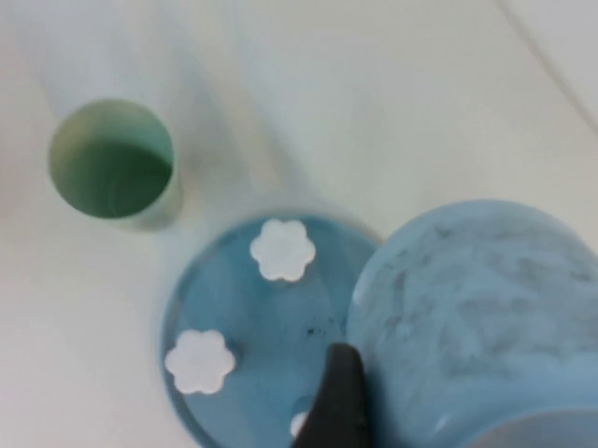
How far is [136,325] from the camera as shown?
421 millimetres

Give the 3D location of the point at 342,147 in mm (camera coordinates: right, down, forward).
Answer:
(36, -71, 447)

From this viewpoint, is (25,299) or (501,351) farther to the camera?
(25,299)

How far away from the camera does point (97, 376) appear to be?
413mm

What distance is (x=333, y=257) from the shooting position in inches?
16.77

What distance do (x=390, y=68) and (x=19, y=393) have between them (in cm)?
37.3

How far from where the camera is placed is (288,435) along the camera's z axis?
0.403 metres

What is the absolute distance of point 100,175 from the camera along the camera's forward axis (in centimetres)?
41.0

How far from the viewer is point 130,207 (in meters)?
0.436

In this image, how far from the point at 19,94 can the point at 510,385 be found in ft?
1.554

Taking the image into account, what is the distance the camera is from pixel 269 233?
0.291 meters

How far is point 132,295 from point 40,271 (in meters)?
0.071

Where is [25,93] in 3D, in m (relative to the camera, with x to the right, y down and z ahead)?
(-0.217, -0.114, 0.458)

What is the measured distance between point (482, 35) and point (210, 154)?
0.789ft

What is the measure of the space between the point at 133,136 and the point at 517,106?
29.6cm

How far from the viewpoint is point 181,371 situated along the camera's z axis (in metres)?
0.280

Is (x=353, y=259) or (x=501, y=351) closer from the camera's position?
(x=501, y=351)

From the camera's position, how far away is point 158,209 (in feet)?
1.178

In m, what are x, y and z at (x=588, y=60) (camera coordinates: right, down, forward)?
(0.223, -0.135, 0.438)

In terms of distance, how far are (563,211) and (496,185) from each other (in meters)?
0.054
